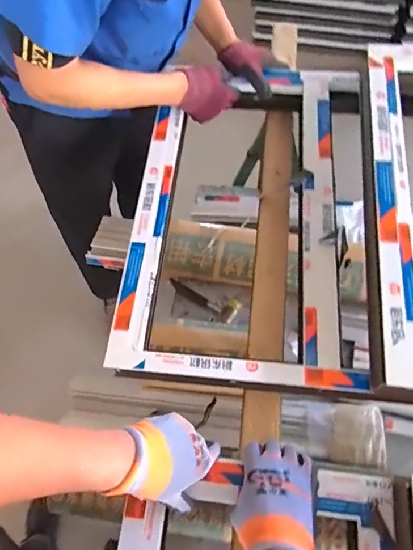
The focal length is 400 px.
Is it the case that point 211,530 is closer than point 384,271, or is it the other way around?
point 384,271

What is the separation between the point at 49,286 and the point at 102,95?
1.356 metres

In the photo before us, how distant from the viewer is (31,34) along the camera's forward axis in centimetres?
47.7

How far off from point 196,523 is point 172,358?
28.8 cm

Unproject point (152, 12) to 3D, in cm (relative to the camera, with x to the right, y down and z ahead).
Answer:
(-7.7, -37.5, 57.7)

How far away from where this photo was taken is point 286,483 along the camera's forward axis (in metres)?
0.474

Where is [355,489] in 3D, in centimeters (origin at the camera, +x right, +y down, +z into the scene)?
(18.6, 26.8, 50.5)

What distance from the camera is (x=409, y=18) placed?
188.3 cm

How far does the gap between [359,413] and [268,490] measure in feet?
1.102

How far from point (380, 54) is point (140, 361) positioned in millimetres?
722

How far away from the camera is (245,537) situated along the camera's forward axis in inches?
18.13

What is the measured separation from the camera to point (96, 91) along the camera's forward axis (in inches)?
25.86

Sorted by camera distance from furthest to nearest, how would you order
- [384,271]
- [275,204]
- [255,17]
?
[255,17] → [275,204] → [384,271]

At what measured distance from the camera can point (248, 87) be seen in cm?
85.2

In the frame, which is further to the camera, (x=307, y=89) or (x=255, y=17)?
(x=255, y=17)

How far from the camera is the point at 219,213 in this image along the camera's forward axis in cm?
99.9

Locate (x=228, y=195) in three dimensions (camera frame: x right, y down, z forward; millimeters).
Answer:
(56, -206, 1045)

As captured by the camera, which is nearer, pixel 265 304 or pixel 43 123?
pixel 265 304

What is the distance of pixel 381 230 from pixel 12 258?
1.669m

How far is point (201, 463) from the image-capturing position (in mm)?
465

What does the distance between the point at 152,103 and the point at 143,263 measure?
1.018ft

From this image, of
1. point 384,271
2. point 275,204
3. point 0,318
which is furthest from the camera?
point 0,318

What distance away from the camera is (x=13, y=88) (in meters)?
0.755
